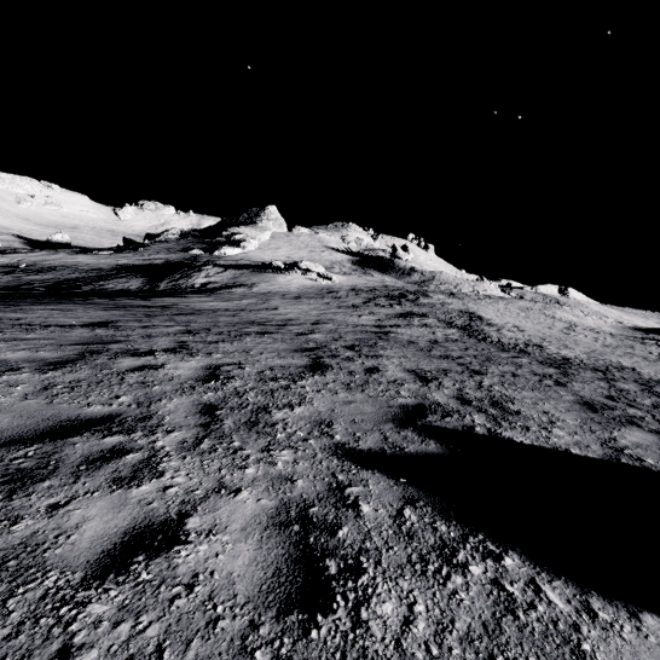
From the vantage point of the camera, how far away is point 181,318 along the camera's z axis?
1230cm

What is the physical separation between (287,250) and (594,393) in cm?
6178

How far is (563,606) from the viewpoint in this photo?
231cm

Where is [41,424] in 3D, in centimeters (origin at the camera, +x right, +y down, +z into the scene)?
(-278, 92, 376)

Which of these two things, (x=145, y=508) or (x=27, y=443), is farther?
(x=27, y=443)

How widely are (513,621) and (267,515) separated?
164 centimetres

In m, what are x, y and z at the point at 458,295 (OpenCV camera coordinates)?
(12.65, -3.39, 37.83)

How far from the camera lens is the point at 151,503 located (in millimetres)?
2803

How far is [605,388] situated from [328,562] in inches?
378

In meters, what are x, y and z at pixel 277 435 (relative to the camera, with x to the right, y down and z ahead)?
(-0.56, 1.13, 4.13)

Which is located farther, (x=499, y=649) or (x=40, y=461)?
(x=40, y=461)

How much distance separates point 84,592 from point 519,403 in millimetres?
6707

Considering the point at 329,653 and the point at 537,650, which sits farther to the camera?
the point at 537,650

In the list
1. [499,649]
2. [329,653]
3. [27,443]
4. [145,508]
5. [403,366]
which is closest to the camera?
[329,653]

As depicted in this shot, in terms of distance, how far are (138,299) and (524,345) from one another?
1839 cm

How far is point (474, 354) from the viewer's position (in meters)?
12.2

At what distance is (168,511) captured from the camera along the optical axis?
2736 millimetres

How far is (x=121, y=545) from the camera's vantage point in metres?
2.37

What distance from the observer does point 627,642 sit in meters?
2.11

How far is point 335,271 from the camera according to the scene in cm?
5828

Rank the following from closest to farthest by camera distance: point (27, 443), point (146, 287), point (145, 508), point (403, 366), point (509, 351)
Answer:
point (145, 508)
point (27, 443)
point (403, 366)
point (509, 351)
point (146, 287)

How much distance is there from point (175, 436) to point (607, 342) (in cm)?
2802

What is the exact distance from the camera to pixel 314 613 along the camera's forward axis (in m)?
2.06
